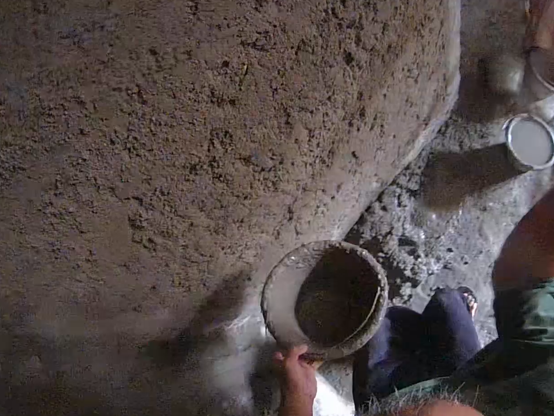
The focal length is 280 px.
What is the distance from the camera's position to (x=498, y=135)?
95.7cm

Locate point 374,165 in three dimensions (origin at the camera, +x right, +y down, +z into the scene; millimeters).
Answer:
(319, -141, 873)

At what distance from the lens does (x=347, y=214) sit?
103.0 cm

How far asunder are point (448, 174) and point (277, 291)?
3.167 ft

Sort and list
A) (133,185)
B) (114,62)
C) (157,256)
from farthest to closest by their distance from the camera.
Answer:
(157,256)
(133,185)
(114,62)

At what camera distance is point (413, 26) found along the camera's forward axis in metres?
0.494

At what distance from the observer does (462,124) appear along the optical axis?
1.060m

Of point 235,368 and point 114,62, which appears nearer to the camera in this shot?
point 114,62

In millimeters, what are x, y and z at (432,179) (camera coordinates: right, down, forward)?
(693, -126, 1105)

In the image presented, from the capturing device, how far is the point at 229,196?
1.742 feet

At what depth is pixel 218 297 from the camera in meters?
0.802

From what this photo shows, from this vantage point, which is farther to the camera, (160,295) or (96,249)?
(160,295)

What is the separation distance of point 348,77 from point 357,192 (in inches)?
19.70

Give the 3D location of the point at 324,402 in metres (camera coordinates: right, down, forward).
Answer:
(0.185, 0.841, 0.976)

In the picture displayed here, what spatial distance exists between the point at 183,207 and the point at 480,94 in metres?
1.351

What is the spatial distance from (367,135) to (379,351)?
1.894 ft

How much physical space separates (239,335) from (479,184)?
1.245 metres

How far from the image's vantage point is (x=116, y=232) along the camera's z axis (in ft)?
1.328

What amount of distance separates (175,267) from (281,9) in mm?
529

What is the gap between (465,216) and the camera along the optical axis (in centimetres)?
101.8

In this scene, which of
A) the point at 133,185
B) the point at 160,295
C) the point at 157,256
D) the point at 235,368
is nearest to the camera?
the point at 133,185

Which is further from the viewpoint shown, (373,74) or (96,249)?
(373,74)

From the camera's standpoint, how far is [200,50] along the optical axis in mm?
298
